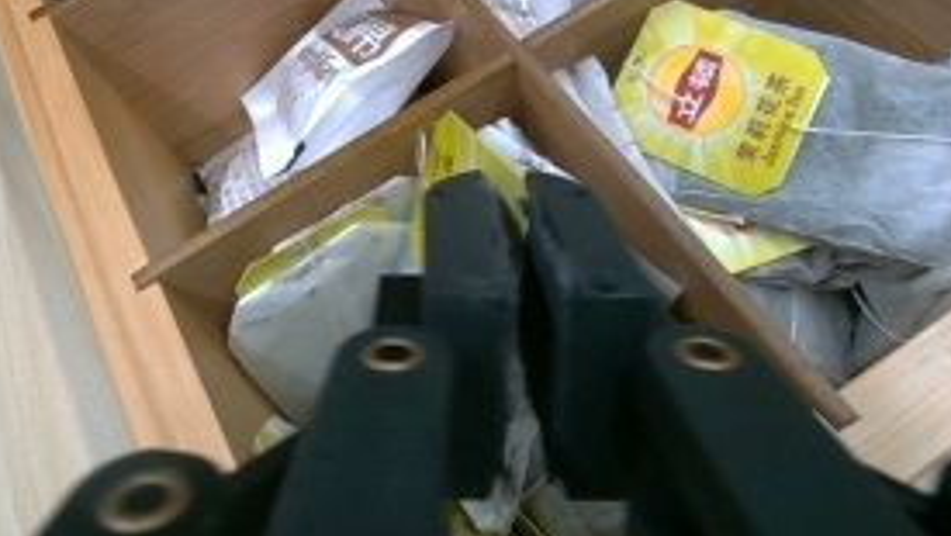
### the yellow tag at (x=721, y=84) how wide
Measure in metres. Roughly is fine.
Approximately 0.03 m.

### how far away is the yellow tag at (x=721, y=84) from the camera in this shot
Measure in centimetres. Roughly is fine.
About 13 cm.

